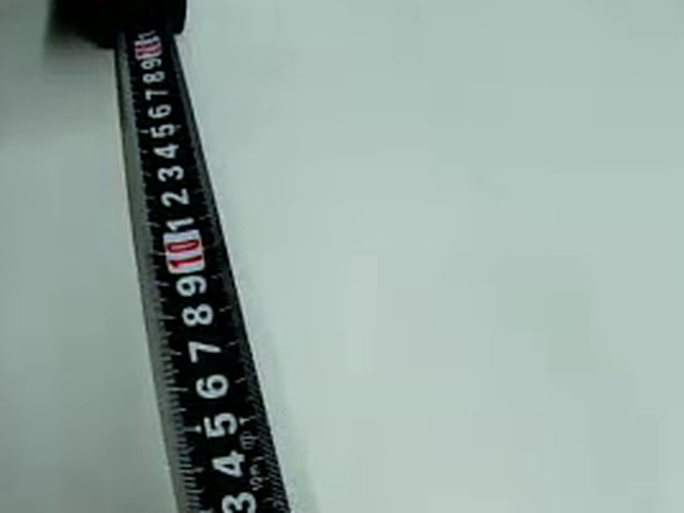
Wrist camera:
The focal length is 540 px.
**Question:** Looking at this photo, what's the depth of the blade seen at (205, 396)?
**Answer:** That's 118 mm.

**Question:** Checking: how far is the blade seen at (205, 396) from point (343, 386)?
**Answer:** Somewhere around 39 mm.

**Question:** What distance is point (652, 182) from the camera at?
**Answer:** It's about 195 mm away.

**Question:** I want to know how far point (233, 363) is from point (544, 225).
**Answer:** roughly 114 mm

